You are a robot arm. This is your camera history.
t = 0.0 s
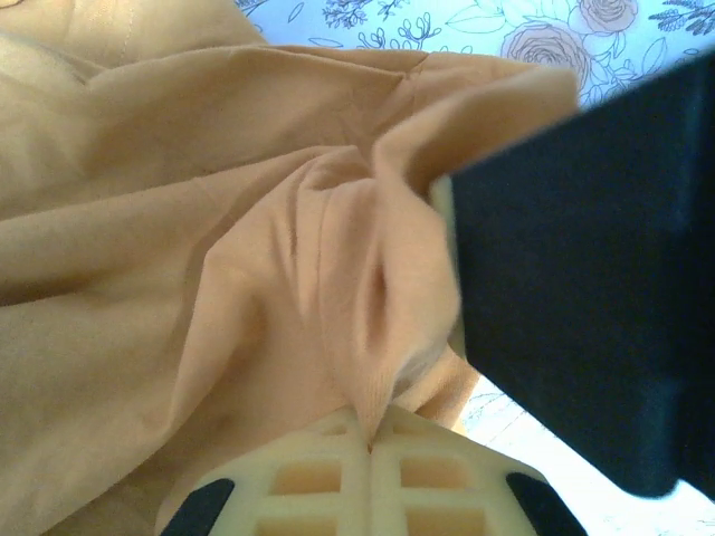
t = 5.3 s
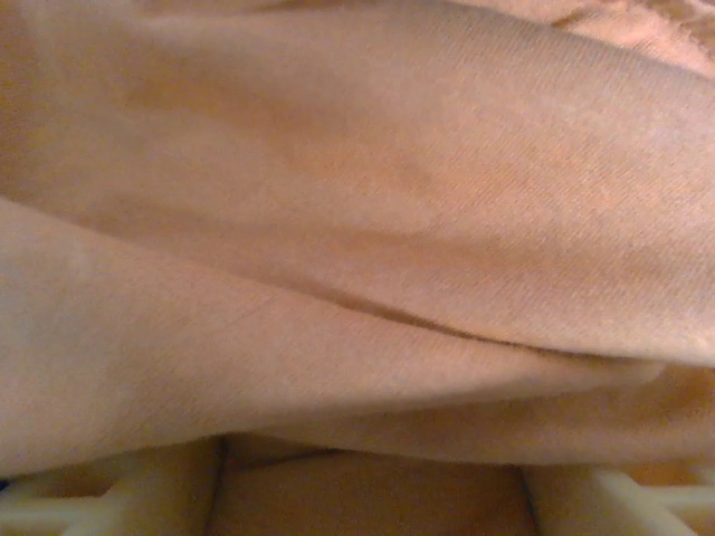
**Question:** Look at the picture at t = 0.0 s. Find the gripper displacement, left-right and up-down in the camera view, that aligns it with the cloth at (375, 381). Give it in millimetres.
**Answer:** right: 1, up: 21

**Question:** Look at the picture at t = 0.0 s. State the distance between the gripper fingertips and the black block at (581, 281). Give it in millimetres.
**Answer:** 57

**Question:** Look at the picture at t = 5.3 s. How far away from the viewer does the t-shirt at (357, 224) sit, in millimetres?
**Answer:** 76

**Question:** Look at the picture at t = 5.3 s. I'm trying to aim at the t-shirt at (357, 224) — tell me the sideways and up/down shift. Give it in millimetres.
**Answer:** left: 2, up: 46

